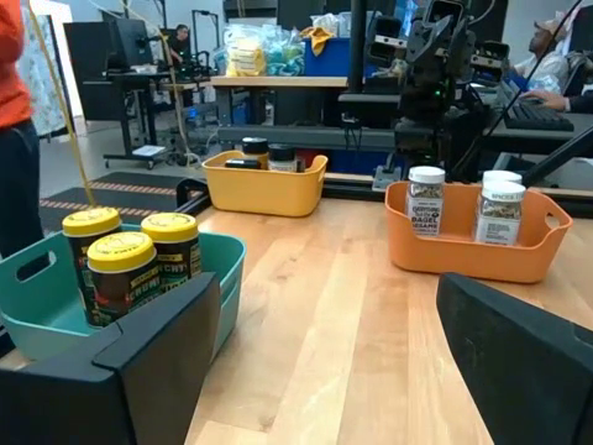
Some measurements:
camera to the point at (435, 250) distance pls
The point at (435, 250) sits about 19.0 inches away.

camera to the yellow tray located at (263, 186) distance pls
The yellow tray located at (263, 186) sits about 25.9 inches away.

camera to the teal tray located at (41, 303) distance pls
The teal tray located at (41, 303) sits about 14.9 inches away.

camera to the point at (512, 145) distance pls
The point at (512, 145) sits about 45.1 inches away.

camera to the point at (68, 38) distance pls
The point at (68, 38) sits about 150.9 inches away.

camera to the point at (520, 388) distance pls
The point at (520, 388) sits about 2.9 inches away.

